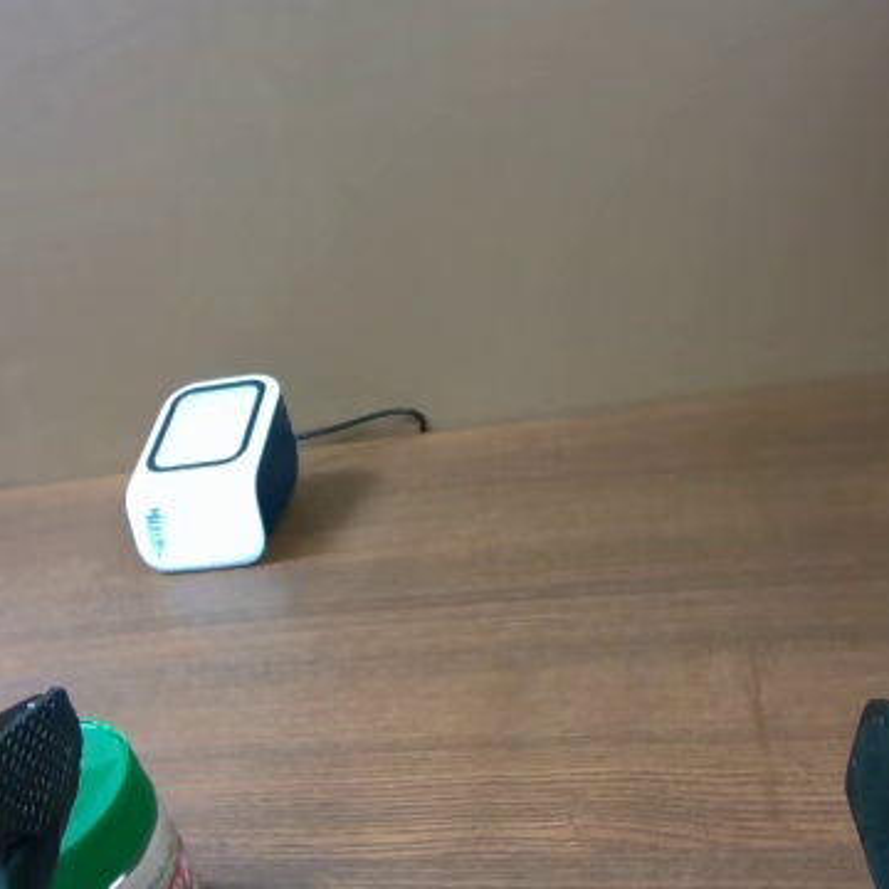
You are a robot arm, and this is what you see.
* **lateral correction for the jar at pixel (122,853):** left
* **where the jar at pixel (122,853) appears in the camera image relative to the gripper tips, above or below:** below
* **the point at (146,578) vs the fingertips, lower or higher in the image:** higher
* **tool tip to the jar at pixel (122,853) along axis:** 8.7 cm
